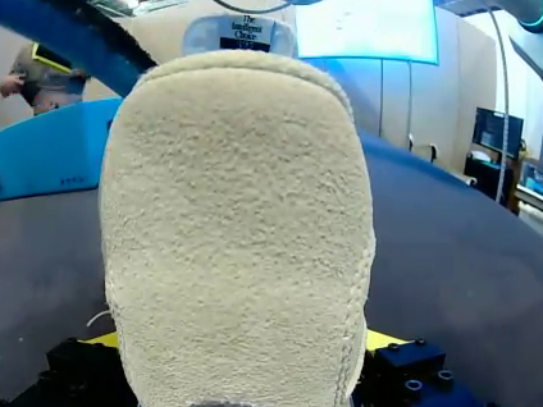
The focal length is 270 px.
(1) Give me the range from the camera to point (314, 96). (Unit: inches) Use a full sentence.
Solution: In this image, the depth of point (314, 96) is roughly 1.8 in.
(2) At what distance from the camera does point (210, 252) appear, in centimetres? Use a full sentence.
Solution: Seen from the camera, point (210, 252) lies at a depth of 4.5 cm.
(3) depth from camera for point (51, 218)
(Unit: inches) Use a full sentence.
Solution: From the viewpoint of this photo, point (51, 218) is 10.4 in away.
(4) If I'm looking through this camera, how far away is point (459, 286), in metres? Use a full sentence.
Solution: Relative to the camera, point (459, 286) sits at a depth of 0.163 m.
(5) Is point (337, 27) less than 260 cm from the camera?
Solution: yep
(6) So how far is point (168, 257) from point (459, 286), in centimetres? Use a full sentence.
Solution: A string stretched from point (168, 257) to point (459, 286) would measure 20.7 cm.
